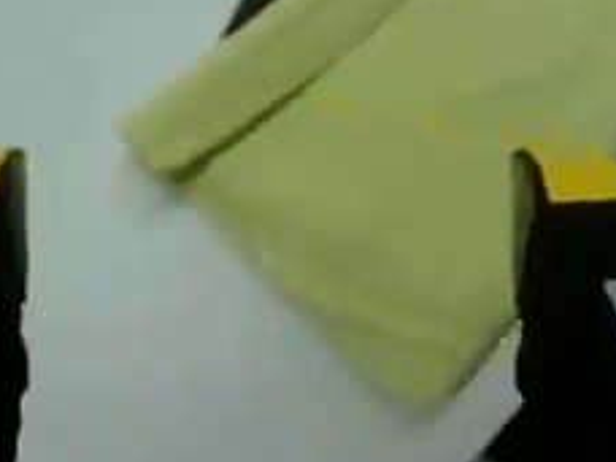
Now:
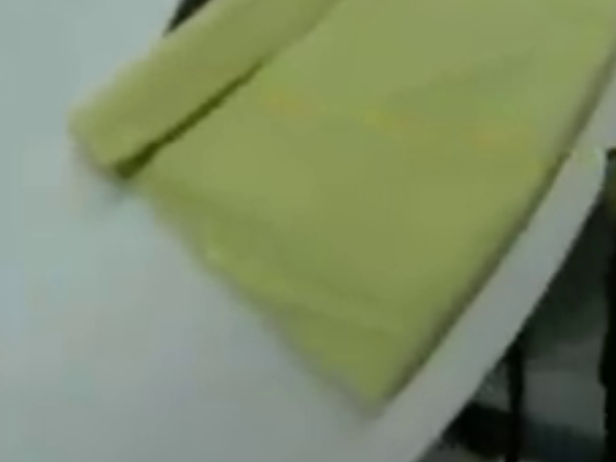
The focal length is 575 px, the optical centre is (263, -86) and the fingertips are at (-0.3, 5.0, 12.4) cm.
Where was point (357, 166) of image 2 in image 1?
[414, 176]
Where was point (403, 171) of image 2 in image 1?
[460, 181]
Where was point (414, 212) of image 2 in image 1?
[469, 222]
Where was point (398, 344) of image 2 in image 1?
[450, 355]
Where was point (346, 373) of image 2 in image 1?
[393, 384]
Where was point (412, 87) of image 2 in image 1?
[470, 97]
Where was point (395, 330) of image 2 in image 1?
[447, 341]
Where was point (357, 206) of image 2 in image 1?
[413, 216]
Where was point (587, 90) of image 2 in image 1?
out of view
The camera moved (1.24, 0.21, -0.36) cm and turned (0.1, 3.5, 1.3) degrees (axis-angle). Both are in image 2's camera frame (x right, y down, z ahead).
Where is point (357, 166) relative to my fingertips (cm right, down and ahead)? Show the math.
Match in image 1: (414, 176)
Lens distortion: too large to triangulate
Depth by eye: about 22.4 cm
Right of the camera: about 4.0 cm
Down from the camera: about 10.6 cm
Offset = (right, down, depth) - fingertips = (4.0, 10.6, 22.4) - (-0.3, 5.0, 12.4) = (4.3, 5.6, 10.0) cm
Would the fingertips close on that exact spot? no
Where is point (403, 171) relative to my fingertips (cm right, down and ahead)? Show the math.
Match in image 1: (460, 181)
Lens distortion: too large to triangulate
Depth by eye: about 22.0 cm
Right of the camera: about 5.9 cm
Down from the camera: about 10.9 cm
Offset = (right, down, depth) - fingertips = (5.9, 10.9, 22.0) - (-0.3, 5.0, 12.4) = (6.2, 5.9, 9.6) cm
Would the fingertips close on that exact spot? no
